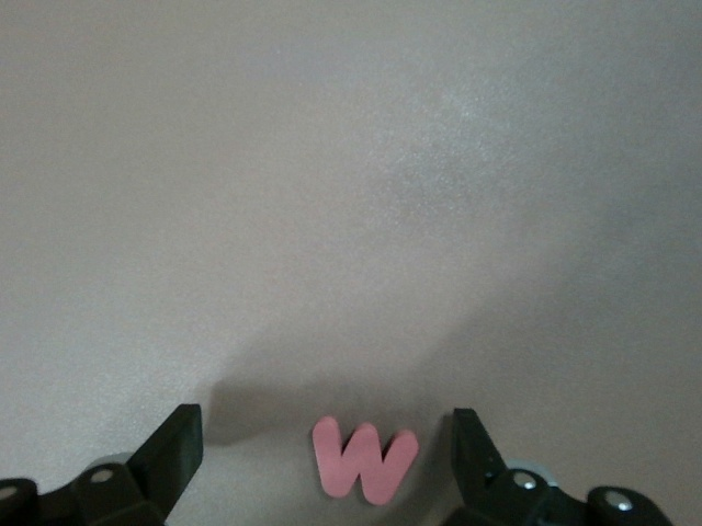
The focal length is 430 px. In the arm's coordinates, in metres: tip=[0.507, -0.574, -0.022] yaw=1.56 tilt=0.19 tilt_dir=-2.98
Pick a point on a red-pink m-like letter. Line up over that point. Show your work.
Red-pink m-like letter: pixel (363, 460)
Spot straight below the gripper: (327, 428)
Gap right in the picture ≈ 0.014 m
Gap up in the picture ≈ -0.005 m
Picture right, in the arm's axes = (cos(yaw), sin(yaw)) = (cos(1.56), sin(1.56)) = (0.011, 1.000)
Picture up, in the arm's axes = (-sin(yaw), cos(yaw)) = (-1.000, 0.011)
Move = gap right * picture right + gap up * picture up = 0.014 * (0.011, 1.000) + (-0.005) * (-1.000, 0.011) = (0.005, 0.014) m
Target = tip + move = (0.507, -0.574) + (0.005, 0.014) = (0.512, -0.560) m
Length of the move = sqrt(0.005^2 + 0.014^2) = 0.015 m
Lined up before the move (within 0.02 m)? 0.015 < 0.02, so yes
